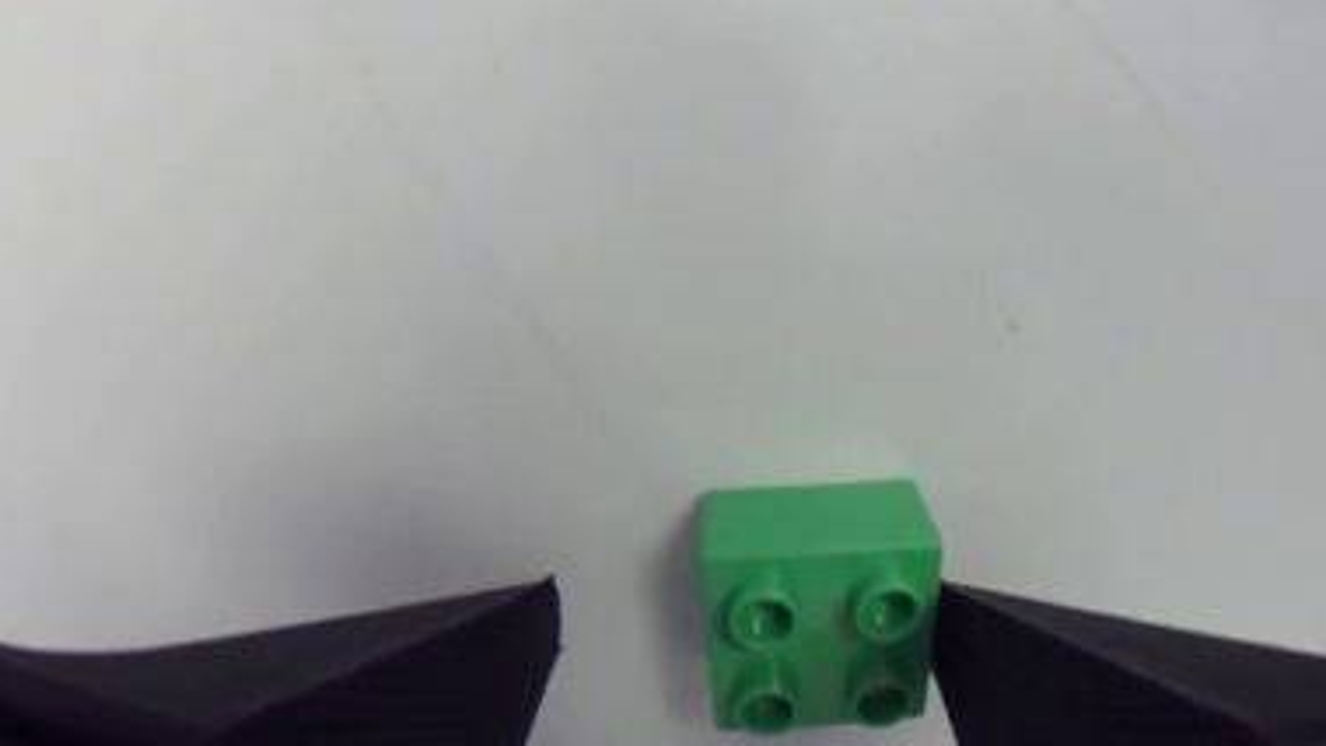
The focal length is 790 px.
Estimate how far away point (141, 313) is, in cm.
10.5
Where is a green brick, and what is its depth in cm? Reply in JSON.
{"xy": [820, 607], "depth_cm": 9.8}
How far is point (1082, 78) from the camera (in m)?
0.097
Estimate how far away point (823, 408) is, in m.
0.114
